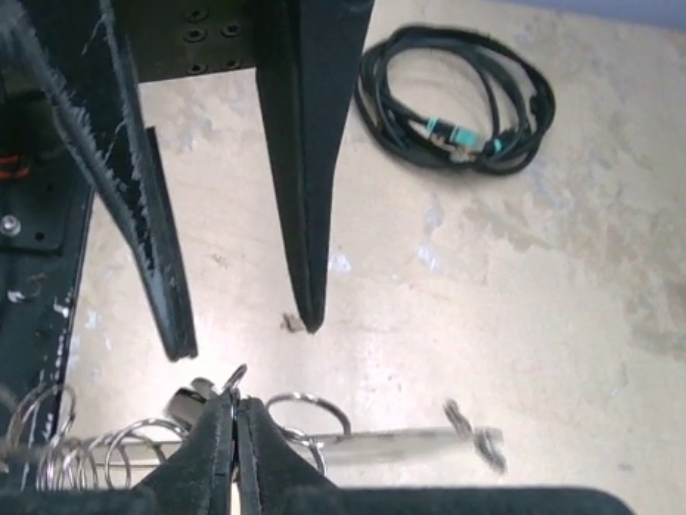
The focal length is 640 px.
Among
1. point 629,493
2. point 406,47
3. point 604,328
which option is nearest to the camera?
point 629,493

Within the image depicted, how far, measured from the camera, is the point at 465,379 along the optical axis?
0.451 meters

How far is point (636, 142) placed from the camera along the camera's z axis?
2.090 ft

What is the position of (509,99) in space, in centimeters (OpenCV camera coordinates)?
(14.8, -14.3, 61.4)

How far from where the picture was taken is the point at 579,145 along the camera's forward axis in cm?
61.2

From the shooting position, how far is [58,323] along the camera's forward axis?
382 mm

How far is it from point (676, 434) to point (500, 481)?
0.476 feet

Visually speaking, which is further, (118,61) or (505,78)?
(505,78)

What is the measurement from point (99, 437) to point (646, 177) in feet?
1.683

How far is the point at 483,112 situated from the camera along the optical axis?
596 mm

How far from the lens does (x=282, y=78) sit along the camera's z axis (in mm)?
133

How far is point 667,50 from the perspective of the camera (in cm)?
73.1

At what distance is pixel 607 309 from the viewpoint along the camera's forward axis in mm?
521

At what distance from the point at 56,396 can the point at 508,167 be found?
0.397 metres

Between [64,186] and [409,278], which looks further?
[409,278]

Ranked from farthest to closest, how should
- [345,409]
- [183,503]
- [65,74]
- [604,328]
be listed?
1. [604,328]
2. [345,409]
3. [65,74]
4. [183,503]

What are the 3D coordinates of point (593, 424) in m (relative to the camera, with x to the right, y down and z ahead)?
(0.168, 0.114, 0.463)

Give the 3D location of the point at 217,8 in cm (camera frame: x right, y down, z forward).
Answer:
(-3.0, -5.8, 14.8)

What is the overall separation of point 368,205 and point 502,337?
0.138 meters

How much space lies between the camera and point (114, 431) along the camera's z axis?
0.363m

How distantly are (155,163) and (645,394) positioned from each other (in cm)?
45.4

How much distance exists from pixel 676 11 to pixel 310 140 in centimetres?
76.4

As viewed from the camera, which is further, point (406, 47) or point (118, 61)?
point (406, 47)
